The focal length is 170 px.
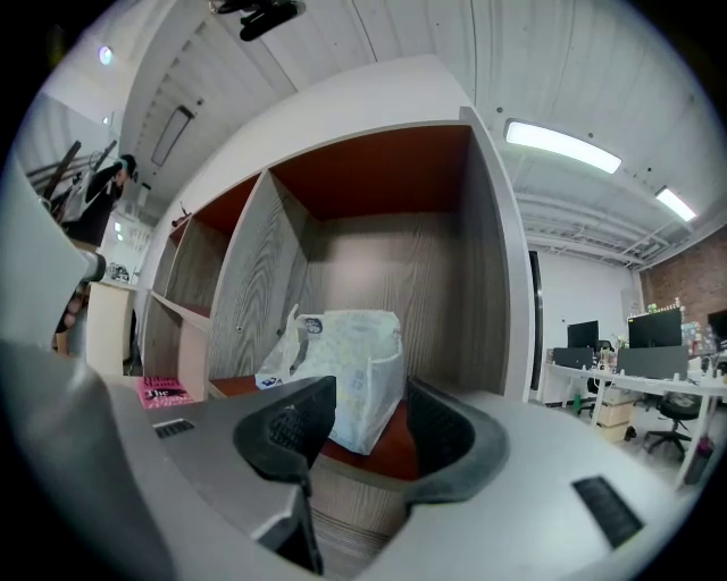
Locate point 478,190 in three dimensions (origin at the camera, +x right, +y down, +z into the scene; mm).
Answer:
(104, -94, 129)

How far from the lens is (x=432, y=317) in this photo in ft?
0.75

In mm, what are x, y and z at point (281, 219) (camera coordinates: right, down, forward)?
(-130, -110, 236)

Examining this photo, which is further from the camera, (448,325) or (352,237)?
(352,237)

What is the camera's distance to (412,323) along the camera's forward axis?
0.774ft

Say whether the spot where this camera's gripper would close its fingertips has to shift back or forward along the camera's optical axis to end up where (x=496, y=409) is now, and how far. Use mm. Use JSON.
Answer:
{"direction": "back", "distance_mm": 54}

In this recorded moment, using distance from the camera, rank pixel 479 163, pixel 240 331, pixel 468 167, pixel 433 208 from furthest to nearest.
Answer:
pixel 433 208 > pixel 240 331 > pixel 468 167 > pixel 479 163

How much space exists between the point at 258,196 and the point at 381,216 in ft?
0.64

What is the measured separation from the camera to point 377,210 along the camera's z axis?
275mm

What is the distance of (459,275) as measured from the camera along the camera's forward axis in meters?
0.23

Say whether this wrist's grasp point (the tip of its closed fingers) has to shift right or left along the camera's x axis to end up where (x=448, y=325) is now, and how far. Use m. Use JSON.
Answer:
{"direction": "right", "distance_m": 0.119}

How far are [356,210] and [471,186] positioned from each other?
18.8cm

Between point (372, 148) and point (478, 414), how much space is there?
9.60 inches

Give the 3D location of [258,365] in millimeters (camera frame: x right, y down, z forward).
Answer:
(-156, 108, 214)

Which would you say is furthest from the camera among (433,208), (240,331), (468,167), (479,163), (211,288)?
(211,288)

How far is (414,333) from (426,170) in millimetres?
217

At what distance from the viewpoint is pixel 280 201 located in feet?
0.74

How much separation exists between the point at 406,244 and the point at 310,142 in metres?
0.52

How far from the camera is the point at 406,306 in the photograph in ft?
0.80

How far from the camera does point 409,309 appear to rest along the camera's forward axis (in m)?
0.24

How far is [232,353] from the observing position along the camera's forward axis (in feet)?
0.58

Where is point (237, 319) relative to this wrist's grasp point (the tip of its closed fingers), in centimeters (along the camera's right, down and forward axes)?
(-15.4, -1.8, 7.8)

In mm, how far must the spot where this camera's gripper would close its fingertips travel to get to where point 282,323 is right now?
200

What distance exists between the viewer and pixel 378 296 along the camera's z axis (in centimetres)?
25.9

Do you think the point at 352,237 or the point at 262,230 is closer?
the point at 262,230

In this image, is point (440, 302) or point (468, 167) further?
point (440, 302)

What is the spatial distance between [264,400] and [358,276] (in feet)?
0.75
